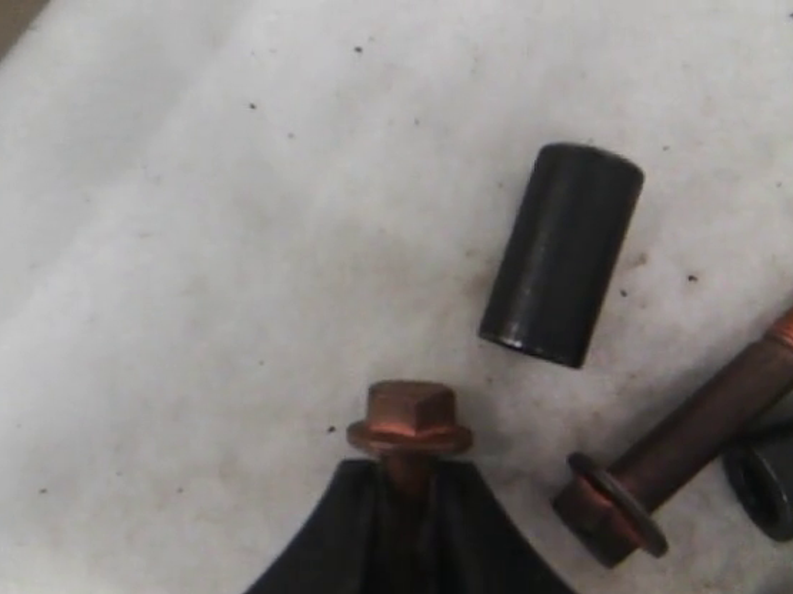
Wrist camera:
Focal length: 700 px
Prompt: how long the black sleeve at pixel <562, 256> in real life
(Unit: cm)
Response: 3.8 cm

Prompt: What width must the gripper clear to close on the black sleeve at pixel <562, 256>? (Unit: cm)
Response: 1.9 cm

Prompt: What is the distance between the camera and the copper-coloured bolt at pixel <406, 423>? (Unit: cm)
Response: 11.6 cm

